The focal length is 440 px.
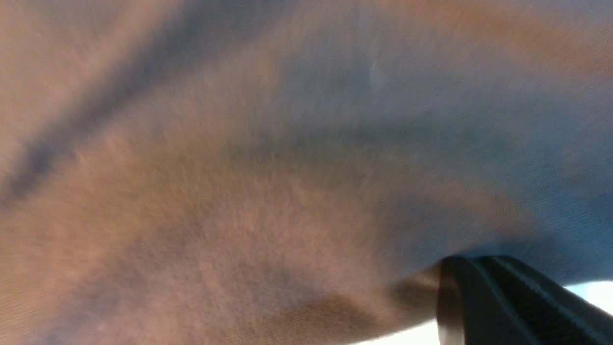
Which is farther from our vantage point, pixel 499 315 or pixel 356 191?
pixel 356 191

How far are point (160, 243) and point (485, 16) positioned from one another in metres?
0.099

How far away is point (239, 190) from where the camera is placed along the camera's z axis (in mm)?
115

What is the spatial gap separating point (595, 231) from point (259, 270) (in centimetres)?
8.8

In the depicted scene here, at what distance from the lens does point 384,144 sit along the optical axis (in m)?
0.113

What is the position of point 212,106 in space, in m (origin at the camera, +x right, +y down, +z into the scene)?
(-0.023, -0.016, 0.110)

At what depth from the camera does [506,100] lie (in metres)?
0.111

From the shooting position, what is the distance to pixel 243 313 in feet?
0.393

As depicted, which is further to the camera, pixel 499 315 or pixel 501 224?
pixel 501 224

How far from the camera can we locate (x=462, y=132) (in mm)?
112

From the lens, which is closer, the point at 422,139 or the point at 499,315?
the point at 499,315

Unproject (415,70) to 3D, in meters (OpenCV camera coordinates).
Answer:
(0.027, -0.025, 0.109)

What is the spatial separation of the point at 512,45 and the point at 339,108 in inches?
1.75

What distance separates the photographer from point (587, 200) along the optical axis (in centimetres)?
11.5

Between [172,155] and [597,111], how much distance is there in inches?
4.20

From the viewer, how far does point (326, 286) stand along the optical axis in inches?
4.65

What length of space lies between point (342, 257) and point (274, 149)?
0.111ft

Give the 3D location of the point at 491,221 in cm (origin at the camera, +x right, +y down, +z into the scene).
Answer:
(4.8, 1.3, 11.5)

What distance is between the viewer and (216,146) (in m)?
0.112

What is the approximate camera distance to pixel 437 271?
11.8 centimetres

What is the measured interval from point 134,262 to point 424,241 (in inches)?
3.01
